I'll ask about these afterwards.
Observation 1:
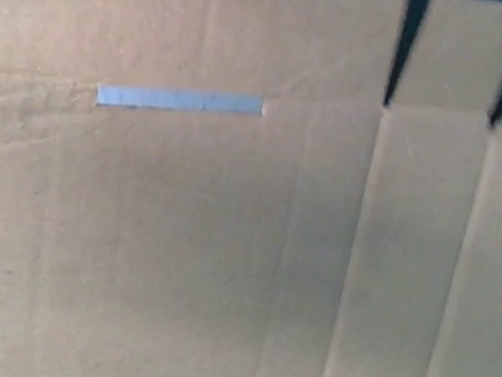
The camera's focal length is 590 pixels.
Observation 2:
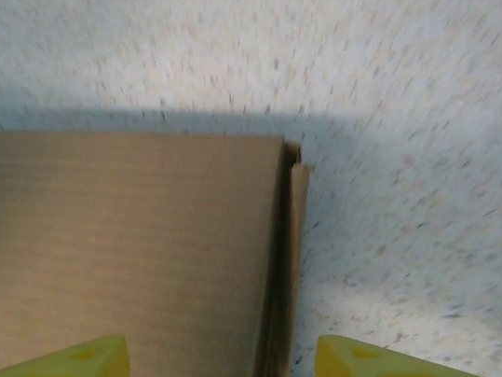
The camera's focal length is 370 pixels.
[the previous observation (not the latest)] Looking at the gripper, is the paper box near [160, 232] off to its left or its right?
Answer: Left.
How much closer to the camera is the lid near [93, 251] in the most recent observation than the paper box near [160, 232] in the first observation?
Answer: 4.2 cm.
